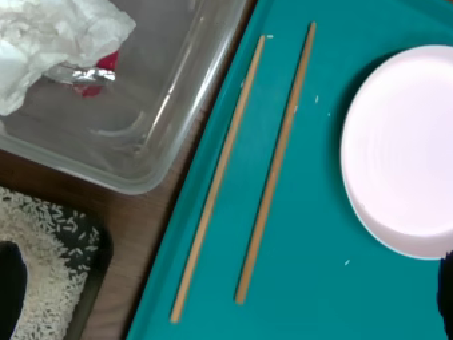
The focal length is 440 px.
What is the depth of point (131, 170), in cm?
33.4
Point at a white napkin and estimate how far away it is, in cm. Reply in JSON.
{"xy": [8, 22], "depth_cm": 26.8}
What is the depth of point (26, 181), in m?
0.324
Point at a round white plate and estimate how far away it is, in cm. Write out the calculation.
Location: (433, 151)
Endpoints: (432, 46), (432, 257)
Size in pixels = 257 − 46 = 211 px
Actual size ≈ 18.6 cm
Distance from the camera = focal length × actual size ÷ size in pixels = 440 × 18.6 ÷ 211 = 38.8 cm
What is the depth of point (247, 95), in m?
0.357
